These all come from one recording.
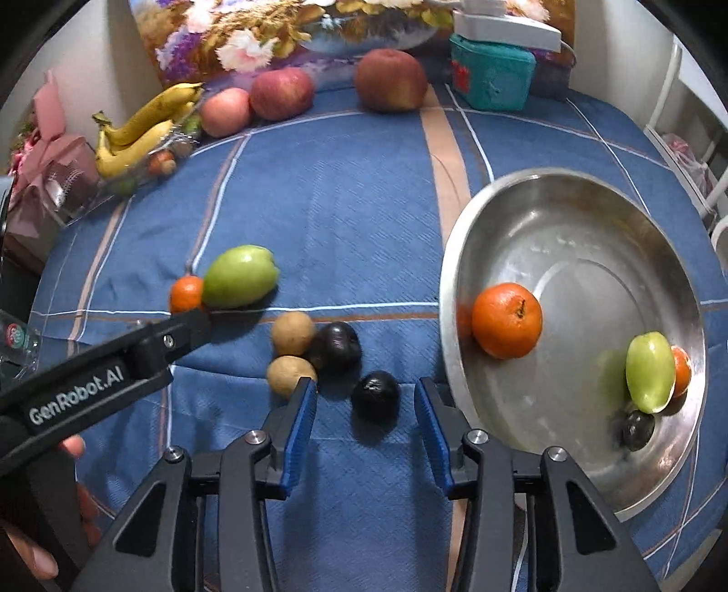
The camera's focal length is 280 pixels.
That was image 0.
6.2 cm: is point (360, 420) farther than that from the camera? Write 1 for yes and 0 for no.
1
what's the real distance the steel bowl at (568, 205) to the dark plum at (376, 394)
Roughly 19.2 cm
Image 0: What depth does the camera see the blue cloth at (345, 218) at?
Roughly 18.7 cm
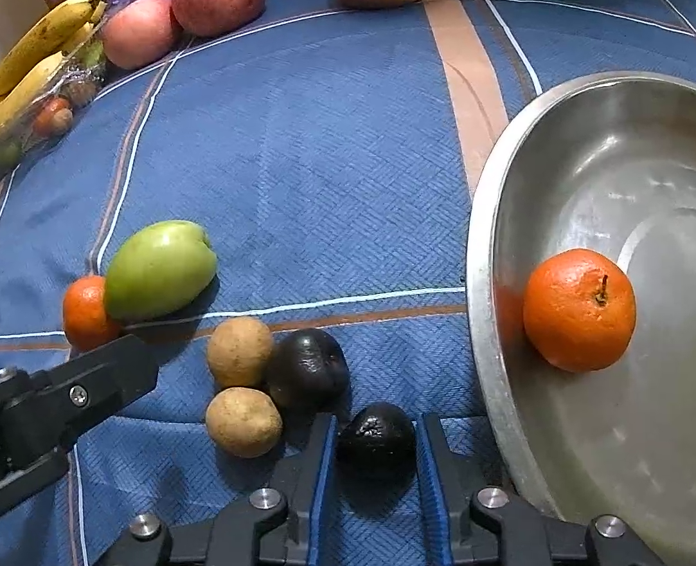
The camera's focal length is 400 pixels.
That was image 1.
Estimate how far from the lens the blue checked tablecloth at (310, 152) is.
Roughly 17.8 cm
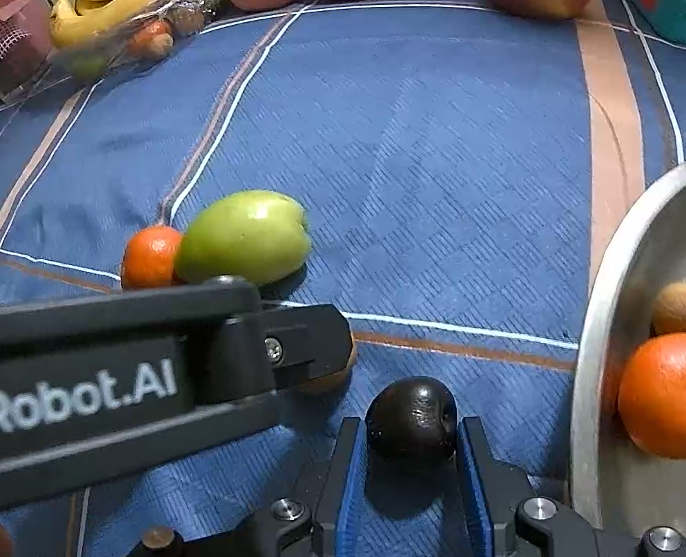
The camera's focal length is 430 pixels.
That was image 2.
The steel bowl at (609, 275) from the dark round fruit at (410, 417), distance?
Roughly 7.2 cm
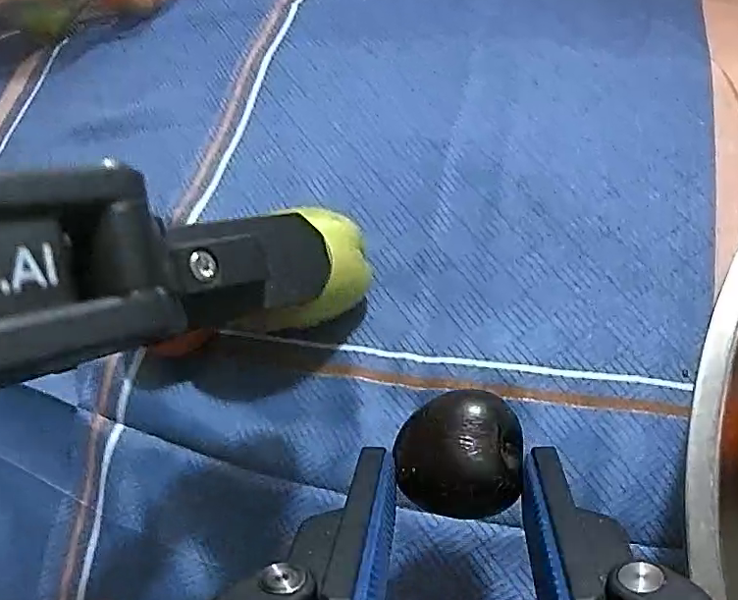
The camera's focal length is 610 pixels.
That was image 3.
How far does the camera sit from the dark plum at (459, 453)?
Roughly 11.6 cm
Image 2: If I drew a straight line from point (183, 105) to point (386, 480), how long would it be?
Roughly 25.0 cm
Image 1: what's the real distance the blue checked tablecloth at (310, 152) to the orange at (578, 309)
Roughly 13.4 cm
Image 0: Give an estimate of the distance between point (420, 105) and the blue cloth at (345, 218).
Roughly 17.1 cm
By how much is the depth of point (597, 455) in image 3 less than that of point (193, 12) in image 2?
13.5 cm
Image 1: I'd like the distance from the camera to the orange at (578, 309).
Roughly 9.9 cm
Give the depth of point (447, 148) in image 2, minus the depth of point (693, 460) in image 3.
5.9 cm
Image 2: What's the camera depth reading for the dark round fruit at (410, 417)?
Roughly 11.2 cm
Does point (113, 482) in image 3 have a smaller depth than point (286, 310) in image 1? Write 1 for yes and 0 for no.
0
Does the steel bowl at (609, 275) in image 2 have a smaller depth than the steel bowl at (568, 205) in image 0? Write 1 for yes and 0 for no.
1
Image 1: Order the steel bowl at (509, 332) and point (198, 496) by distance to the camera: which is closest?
The steel bowl at (509, 332)
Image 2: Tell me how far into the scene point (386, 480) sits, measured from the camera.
Roughly 12.6 cm
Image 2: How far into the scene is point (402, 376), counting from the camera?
Roughly 13.9 cm
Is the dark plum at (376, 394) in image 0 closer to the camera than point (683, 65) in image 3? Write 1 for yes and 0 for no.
1
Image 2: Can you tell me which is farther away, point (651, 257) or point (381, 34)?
Point (381, 34)
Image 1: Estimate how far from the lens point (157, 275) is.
Roughly 14.0 cm
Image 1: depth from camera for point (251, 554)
Roughly 5.8 cm
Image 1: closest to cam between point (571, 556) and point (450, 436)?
Point (571, 556)
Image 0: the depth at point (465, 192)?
Roughly 17.9 cm
